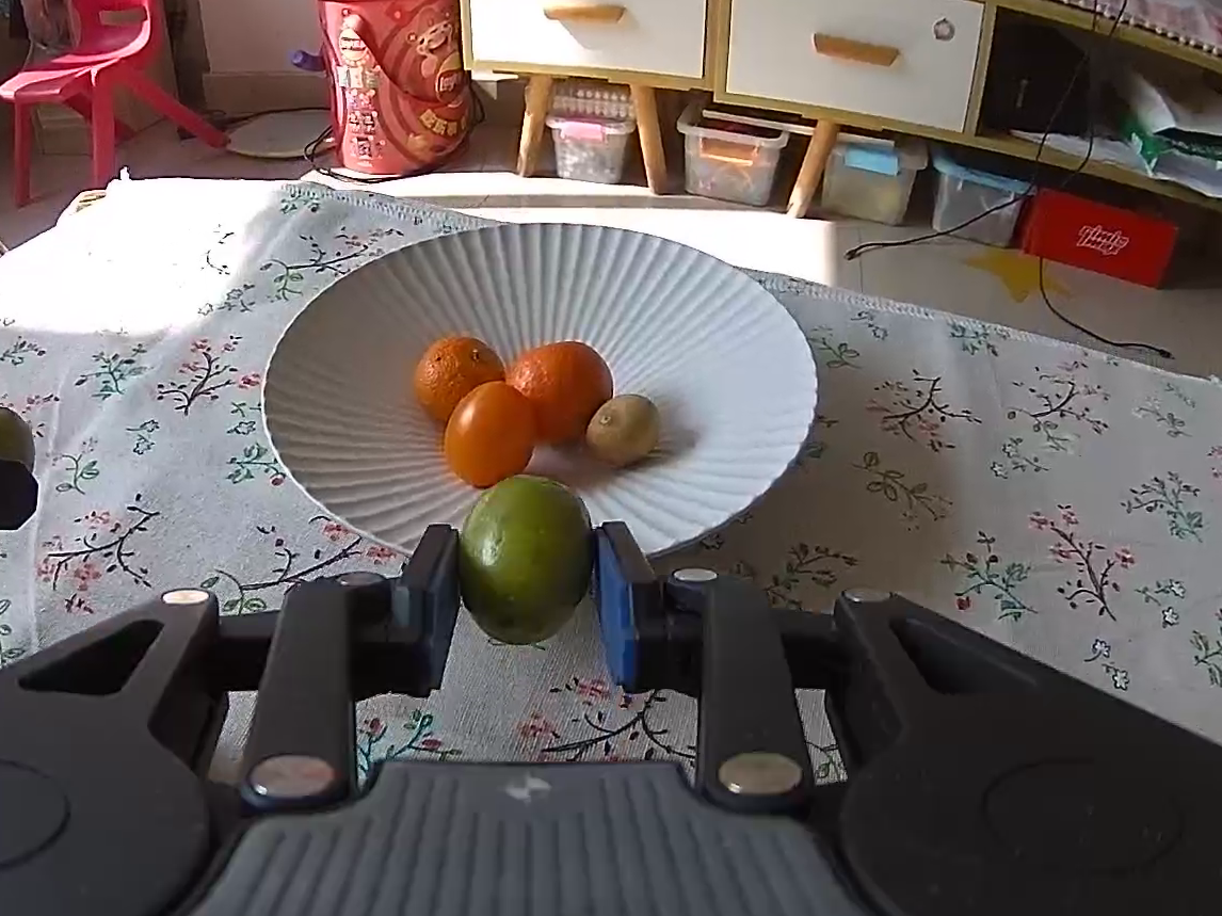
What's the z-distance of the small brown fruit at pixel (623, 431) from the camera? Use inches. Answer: ~11.0 in
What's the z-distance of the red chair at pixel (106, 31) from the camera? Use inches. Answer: ~52.2 in
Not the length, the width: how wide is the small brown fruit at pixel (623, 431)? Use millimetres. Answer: ~29 mm
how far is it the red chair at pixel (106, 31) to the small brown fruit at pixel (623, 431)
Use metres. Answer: ~1.525 m
